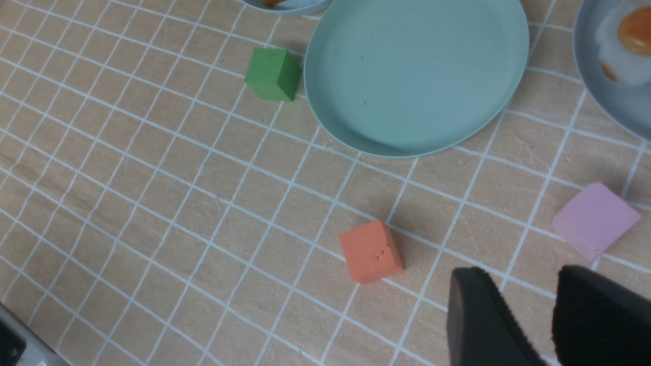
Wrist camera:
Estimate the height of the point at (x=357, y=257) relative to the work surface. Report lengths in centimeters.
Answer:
It's 3.3 centimeters up.
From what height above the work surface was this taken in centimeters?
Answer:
It's 35.2 centimeters up.
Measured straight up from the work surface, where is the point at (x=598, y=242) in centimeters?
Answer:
It's 3.4 centimeters up.
